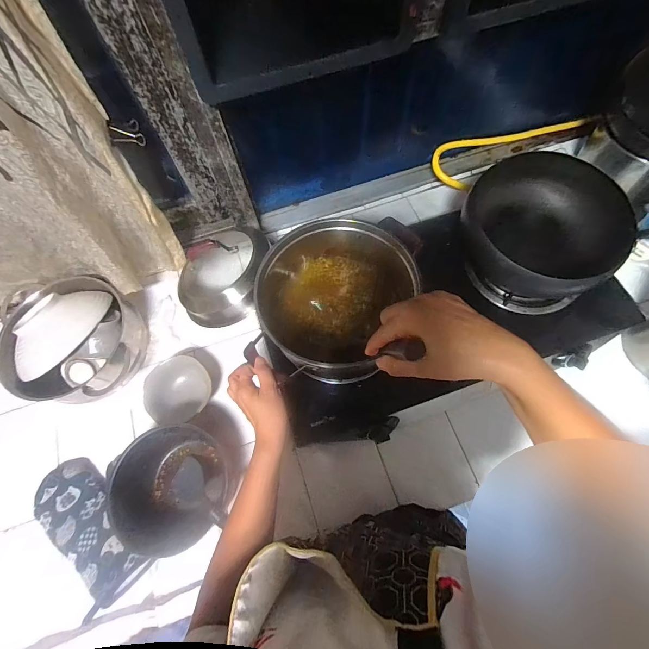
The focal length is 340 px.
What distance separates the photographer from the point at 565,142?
87.2cm

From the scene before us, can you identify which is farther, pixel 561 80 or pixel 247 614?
pixel 561 80

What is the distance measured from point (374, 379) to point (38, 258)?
0.678 m

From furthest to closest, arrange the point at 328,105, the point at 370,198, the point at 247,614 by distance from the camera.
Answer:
the point at 370,198 > the point at 328,105 > the point at 247,614

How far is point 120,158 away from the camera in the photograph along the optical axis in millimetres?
519

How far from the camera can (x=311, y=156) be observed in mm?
772

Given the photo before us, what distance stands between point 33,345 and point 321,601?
2.166ft

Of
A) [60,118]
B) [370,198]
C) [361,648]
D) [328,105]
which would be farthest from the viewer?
[370,198]

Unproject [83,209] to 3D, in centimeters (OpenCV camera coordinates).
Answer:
(-39.5, -18.8, 55.2)

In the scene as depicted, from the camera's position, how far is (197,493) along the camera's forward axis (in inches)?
24.73

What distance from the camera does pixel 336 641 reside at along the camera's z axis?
0.274 m

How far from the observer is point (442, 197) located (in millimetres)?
827

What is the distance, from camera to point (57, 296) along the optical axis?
0.654 metres

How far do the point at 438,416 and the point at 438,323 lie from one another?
0.425m

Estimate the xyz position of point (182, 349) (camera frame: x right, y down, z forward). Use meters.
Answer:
(-0.305, 0.054, 0.725)

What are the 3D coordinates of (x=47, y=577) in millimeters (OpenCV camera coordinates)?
(-509, 464, 618)

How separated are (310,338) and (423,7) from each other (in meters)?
0.532

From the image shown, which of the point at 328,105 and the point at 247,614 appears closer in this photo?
the point at 247,614

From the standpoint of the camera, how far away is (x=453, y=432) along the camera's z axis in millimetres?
644

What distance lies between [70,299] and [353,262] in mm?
553

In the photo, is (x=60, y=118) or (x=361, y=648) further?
(x=60, y=118)

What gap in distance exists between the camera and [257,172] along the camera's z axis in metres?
0.743

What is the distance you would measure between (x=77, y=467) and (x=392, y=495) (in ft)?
1.922
